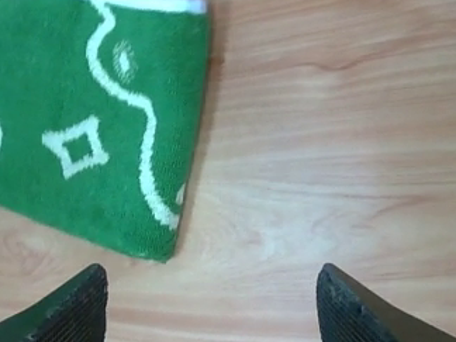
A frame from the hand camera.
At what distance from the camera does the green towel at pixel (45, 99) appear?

Somewhere near 0.303 m.

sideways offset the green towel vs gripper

Best guess: 0.094 m to the left.

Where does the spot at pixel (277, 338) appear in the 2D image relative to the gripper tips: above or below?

In the 2D image, the spot at pixel (277, 338) is below the gripper tips.

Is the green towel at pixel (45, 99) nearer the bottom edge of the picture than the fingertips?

No.

